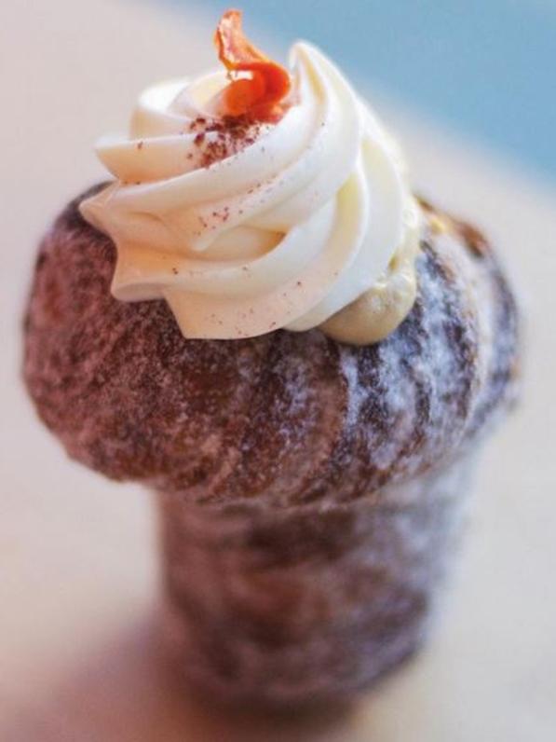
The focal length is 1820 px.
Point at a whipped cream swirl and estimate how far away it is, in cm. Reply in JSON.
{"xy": [263, 211], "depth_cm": 28.5}
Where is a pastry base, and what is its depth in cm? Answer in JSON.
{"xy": [305, 590], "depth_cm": 33.1}
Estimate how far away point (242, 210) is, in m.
0.28
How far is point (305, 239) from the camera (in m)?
0.29
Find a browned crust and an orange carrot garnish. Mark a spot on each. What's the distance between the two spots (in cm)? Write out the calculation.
Browned crust: pixel (266, 379), depth ~ 28.8 cm
Orange carrot garnish: pixel (260, 79), depth ~ 29.5 cm
Difference in the image plane ~ 4.9 cm
Depth difference = 29.5 - 28.8 = 0.7 cm
Straight-line distance = sqrt(difference in the image plane**2 + depth difference**2) = sqrt(4.9**2 + 0.7**2) = 4.9 cm
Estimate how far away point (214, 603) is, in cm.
34.1
